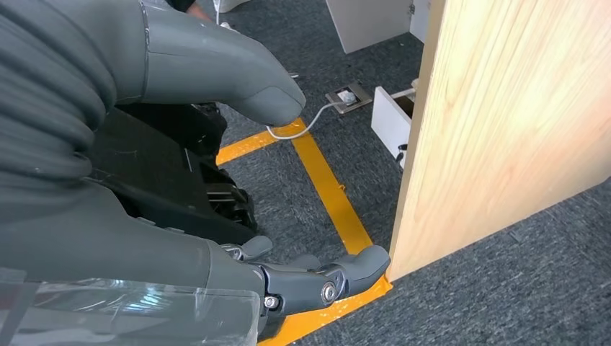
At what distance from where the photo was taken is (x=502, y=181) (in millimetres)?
477

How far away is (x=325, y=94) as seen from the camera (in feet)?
3.416

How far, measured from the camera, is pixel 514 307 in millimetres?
604

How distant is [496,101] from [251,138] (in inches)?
29.13

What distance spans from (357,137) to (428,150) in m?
0.584

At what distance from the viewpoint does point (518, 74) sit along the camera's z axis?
29.3 centimetres

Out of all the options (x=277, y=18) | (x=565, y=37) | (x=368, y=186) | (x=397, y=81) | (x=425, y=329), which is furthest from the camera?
(x=277, y=18)

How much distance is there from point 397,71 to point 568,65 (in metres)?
0.798

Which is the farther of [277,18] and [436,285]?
[277,18]

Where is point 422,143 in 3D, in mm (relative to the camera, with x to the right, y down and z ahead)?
(122, -35, 320)

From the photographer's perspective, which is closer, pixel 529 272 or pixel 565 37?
pixel 565 37

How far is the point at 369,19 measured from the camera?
1094 millimetres

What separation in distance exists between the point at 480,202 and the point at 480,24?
0.362 metres

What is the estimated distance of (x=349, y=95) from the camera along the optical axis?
101.8 cm

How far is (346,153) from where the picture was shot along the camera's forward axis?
88.3 centimetres

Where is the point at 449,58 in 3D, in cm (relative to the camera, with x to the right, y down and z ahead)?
(11.5, -9.4, 24.5)

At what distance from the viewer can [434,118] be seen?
295 mm

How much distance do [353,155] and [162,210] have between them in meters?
0.695

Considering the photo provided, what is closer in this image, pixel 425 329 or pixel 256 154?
pixel 425 329

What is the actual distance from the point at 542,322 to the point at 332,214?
18.40 inches

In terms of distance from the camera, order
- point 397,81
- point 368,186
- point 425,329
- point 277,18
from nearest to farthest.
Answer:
1. point 425,329
2. point 368,186
3. point 397,81
4. point 277,18

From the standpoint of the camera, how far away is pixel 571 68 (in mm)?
319

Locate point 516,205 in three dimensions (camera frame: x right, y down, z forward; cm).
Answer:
(41.6, 5.6, 60.4)
